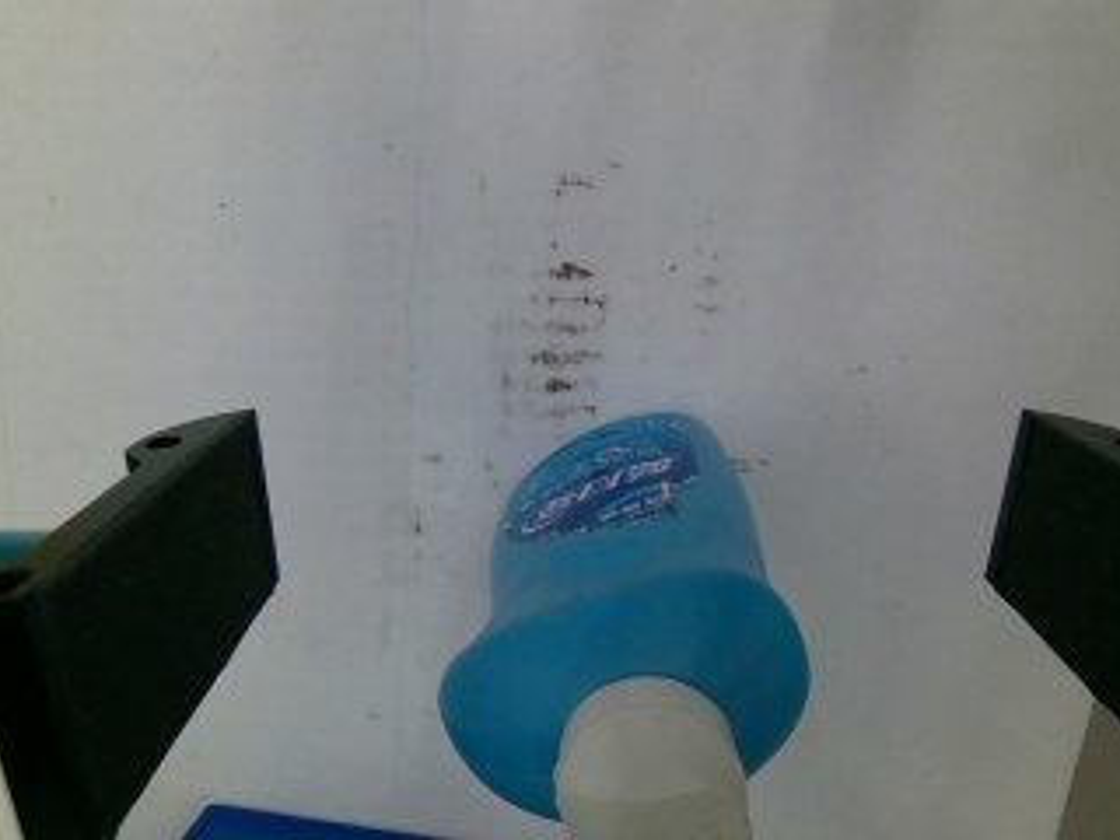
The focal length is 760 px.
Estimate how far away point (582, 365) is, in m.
0.305
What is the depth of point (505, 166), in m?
0.292
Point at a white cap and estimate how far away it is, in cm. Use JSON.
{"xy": [649, 778], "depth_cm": 12.1}
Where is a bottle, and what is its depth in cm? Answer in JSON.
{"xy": [628, 684], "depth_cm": 14.0}
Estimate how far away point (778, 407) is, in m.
0.304
